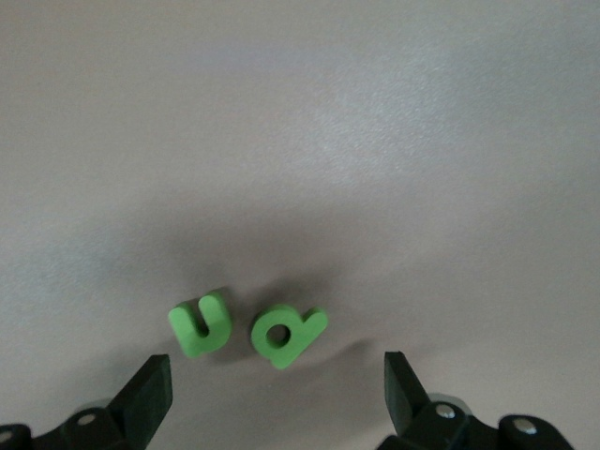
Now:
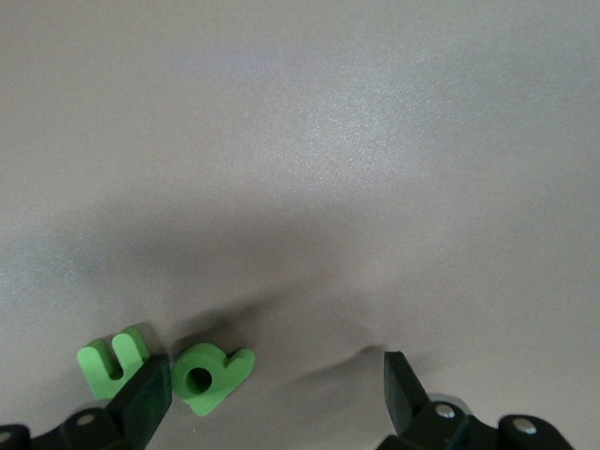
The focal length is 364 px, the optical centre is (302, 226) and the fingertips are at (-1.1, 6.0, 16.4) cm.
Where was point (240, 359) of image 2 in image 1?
[317, 314]
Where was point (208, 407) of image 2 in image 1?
[288, 360]
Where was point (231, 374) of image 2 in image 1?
[309, 328]
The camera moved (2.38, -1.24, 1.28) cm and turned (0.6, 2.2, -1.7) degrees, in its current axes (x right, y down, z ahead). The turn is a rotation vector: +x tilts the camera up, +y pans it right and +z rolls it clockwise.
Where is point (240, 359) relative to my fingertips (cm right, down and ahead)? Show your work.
Match in image 1: (317, 314)
Lens distortion: small
With the camera's turn undone = (317, 314) rotated by (-0.6, -2.2, 1.7) degrees = (300, 318)
Parallax in x = 300 − 240 = 60 px
Pixels from centre = 300 − 302 = -2 px
Depth = (focal length × move right − pixels from centre × move ahead) / parallax = (364 × 2.38 − (-2) × 1.28) / 60 = (866.32 − (-2.56)) / 60 = 868.88 / 60 = 14.5 cm
Right of the camera = (x − centre x) × depth / focal length = (240 − 302) × 14.5 / 364 = -2.5 cm
Down from the camera = (y − centre y) × depth / focal length = (359 − 226) × 14.5 / 364 = 5.3 cm
From the fingertips = (right, down, depth) − fingertips = (-2.5, 5.3, 14.5) − (-1.1, 6.0, 16.4) = (-1.4, -0.7, -1.9) cm
Between the fingers? yes
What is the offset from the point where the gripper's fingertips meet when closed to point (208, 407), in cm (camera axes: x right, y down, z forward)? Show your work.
Match in image 1: (288, 360)
Lens distortion: small
With the camera's turn undone = (288, 360) rotated by (-0.6, -2.2, 1.7) degrees = (270, 364)
Parallax in x = 270 − 208 = 62 px
Pixels from centre = 270 − 302 = -32 px
Depth = (focal length × move right − pixels from centre × move ahead) / parallax = (364 × 2.38 − (-32) × 1.28) / 62 = (866.32 − (-40.96)) / 62 = 907.28 / 62 = 14.6 cm
Right of the camera = (x − centre x) × depth / focal length = (208 − 302) × 14.6 / 364 = -3.8 cm
Down from the camera = (y − centre y) × depth / focal length = (407 − 226) × 14.6 / 364 = 7.3 cm
From the fingertips = (right, down, depth) − fingertips = (-3.8, 7.3, 14.6) − (-1.1, 6.0, 16.4) = (-2.7, 1.3, -1.8) cm
Between the fingers? maybe
